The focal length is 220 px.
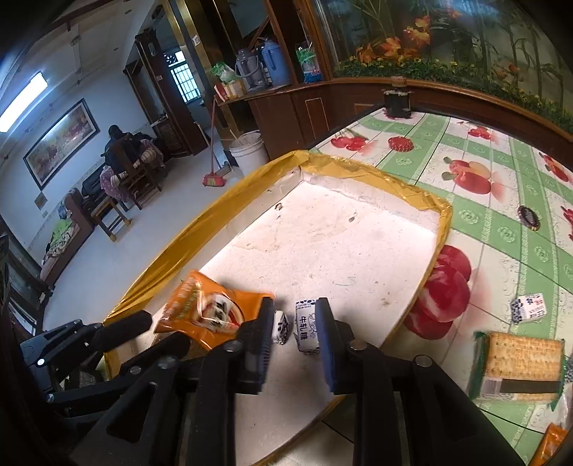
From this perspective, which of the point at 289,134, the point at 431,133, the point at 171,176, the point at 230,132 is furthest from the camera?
the point at 171,176

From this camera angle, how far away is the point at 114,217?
248.1cm

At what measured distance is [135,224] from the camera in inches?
85.41

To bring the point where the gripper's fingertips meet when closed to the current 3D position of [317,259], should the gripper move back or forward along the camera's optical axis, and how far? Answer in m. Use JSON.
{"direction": "forward", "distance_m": 0.060}

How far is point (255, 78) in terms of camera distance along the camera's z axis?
117.8 cm

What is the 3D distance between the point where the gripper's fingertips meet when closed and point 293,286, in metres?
0.049

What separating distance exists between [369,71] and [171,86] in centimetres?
308.7

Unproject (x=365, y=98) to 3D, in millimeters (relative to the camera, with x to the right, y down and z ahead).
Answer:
(401, -814, 962)

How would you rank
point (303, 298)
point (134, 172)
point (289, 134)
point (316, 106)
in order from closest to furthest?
point (303, 298) < point (316, 106) < point (289, 134) < point (134, 172)

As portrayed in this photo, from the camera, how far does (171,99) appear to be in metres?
2.440

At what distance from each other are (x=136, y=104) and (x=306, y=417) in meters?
5.229

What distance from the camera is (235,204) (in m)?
0.221

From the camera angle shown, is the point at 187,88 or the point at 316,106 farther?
the point at 187,88

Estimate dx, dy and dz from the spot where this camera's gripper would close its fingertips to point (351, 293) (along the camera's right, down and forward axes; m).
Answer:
(0.043, -0.002, 0.031)

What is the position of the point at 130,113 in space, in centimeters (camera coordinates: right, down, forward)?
(-328.7, -269.6, 293.2)

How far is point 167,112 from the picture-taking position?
8.550 ft

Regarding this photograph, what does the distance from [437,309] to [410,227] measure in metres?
0.080

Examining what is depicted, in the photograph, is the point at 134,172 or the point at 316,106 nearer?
the point at 316,106

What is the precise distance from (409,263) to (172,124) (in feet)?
12.837

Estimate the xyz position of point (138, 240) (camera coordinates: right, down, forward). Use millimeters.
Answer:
(-1615, -66, 1894)

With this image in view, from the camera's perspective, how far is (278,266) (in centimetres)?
19.6

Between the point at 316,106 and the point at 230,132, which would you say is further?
the point at 230,132

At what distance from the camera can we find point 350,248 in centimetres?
18.6

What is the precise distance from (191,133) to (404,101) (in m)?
3.561

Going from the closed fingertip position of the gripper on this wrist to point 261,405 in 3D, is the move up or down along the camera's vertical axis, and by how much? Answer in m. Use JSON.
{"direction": "down", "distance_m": 0.071}

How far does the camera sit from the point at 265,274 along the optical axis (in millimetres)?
194

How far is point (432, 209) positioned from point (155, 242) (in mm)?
2099
